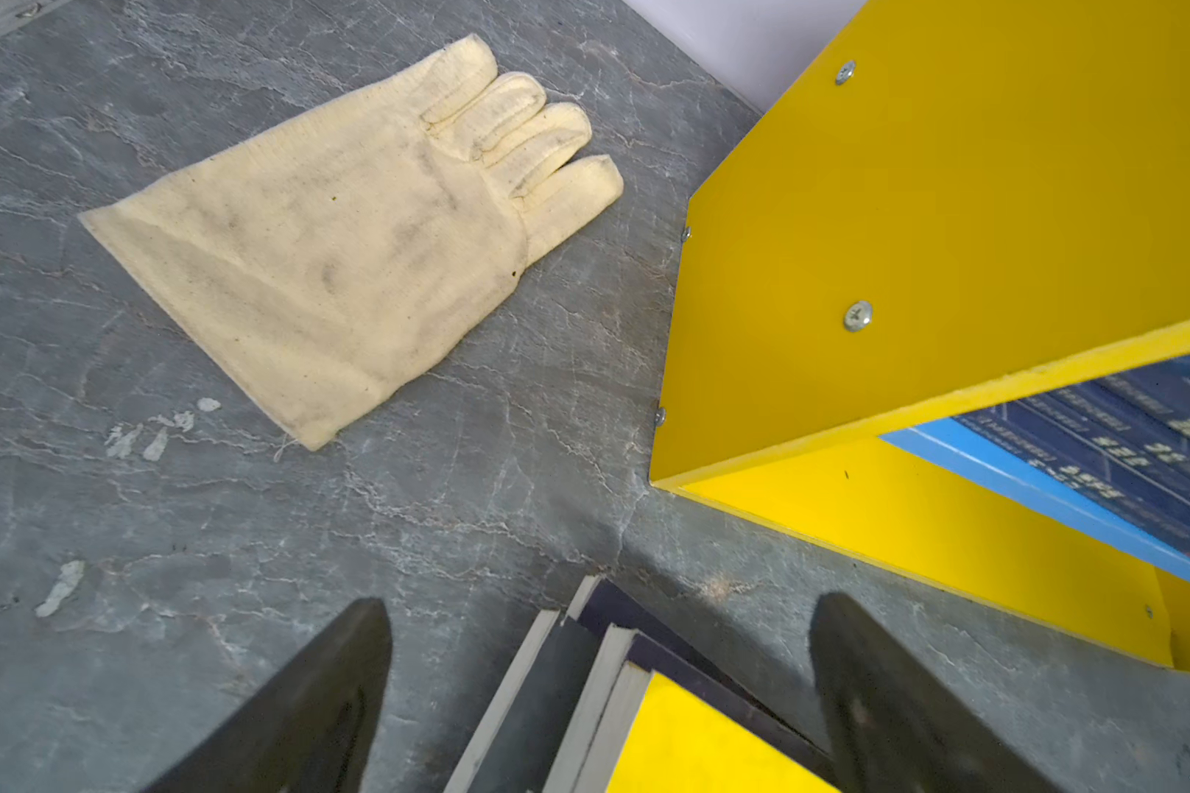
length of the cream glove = 231 mm
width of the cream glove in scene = 139 mm
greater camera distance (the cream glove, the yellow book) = the cream glove
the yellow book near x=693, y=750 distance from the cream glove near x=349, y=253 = 240 mm
